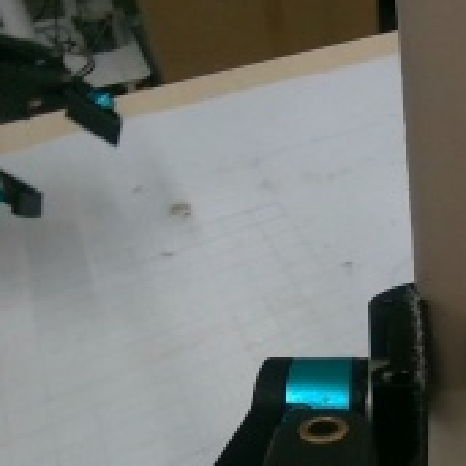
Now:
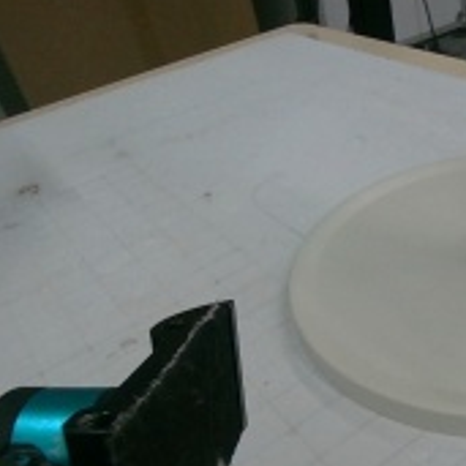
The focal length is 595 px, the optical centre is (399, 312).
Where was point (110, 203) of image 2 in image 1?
[257, 248]
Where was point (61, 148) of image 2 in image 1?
[207, 158]
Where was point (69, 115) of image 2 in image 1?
[213, 113]
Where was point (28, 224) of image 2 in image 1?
[182, 256]
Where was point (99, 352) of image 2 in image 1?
hidden
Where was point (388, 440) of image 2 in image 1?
out of view
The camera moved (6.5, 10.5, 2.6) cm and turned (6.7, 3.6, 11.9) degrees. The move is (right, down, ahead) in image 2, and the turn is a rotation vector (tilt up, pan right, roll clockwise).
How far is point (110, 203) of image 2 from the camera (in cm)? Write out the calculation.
Match in image 1: (257, 248)
Lens distortion: small
Corrected for the turn = (257, 248) rotated by (-6.7, -3.6, -11.9) degrees = (214, 352)
Shift in y = 352 - 203 = 149 px
Pixels from centre = 352 - 312 = 40 px
Depth = (focal length * move down - pixels from centre * move ahead) / shift = (595 * 10.5 - 40 * 2.6) / 149 = (6247.5 - 104) / 149 = 6143.5 / 149 = 41.2 cm
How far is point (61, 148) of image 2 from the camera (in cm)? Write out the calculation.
Match in image 1: (207, 158)
Lens distortion: small
Corrected for the turn = (207, 158) rotated by (-6.7, -3.6, -11.9) degrees = (148, 274)
Shift in y = 274 - 148 = 126 px
Pixels from centre = 274 - 312 = -38 px
Depth = (focal length * move down - pixels from centre * move ahead) / shift = (595 * 10.5 - (-38) * 2.6) / 126 = (6247.5 - (-98.8)) / 126 = 6346.3 / 126 = 50.4 cm
